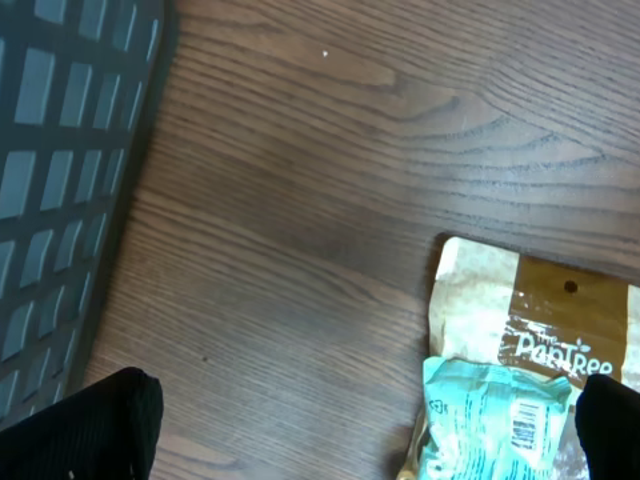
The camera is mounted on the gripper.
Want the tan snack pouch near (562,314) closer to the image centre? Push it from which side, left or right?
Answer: right
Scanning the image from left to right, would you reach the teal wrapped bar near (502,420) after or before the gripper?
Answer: after
